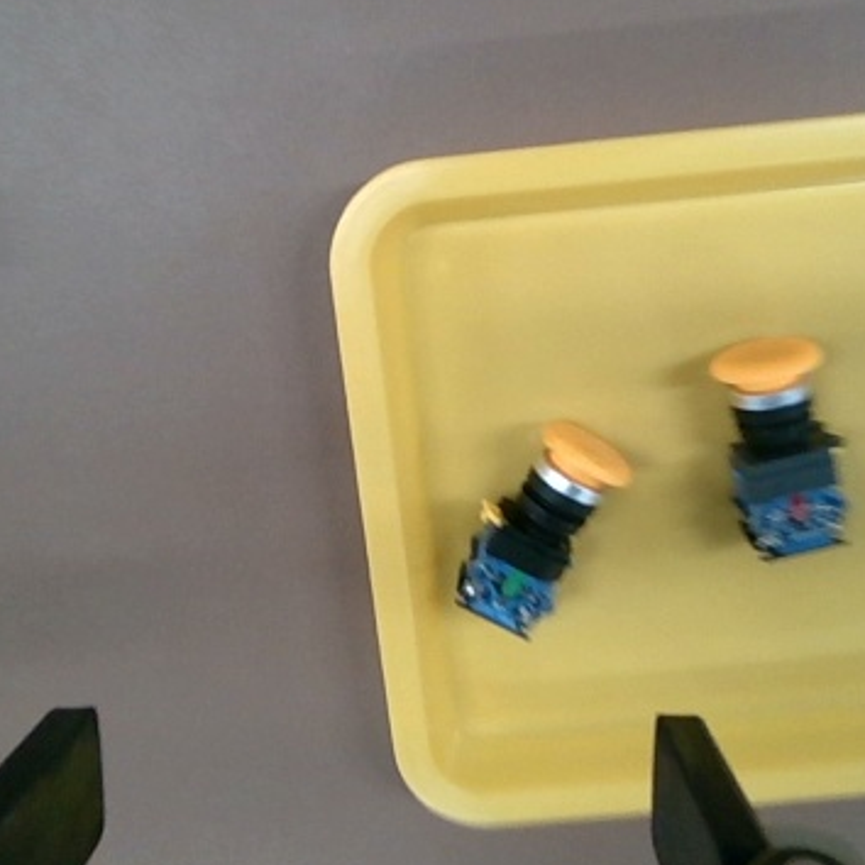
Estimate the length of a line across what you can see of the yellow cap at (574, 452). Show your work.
True span ≈ 3.7 cm
Edge pixels: (543, 434), (627, 483)
Apparent span = √((627 − 543)² + (483 − 434)²) = 97 px
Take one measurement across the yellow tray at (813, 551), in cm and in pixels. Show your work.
True span ≈ 26.3 cm
Edge pixels: (773, 126), (837, 793)
Apparent span = √((837 − 773)² + (793 − 126)²) = 670 px
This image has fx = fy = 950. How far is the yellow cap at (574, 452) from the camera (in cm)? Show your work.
Distance from the camera = focal length × true span ÷ apparent span = 950 × 3.7 ÷ 97 = 36.2 cm
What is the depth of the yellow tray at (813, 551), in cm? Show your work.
Distance from the camera = focal length × true span ÷ apparent span = 950 × 26.3 ÷ 670 = 37.3 cm
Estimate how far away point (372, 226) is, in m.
0.33
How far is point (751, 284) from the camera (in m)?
0.36
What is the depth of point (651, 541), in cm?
38.7
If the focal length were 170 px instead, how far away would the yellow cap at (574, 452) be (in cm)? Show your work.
Distance from the camera = focal length × true span ÷ apparent span = 170 × 3.7 ÷ 97 = 6.5 cm
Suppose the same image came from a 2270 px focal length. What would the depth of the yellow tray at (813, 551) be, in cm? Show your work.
Distance from the camera = focal length × true span ÷ apparent span = 2270 × 26.3 ÷ 670 = 89.1 cm
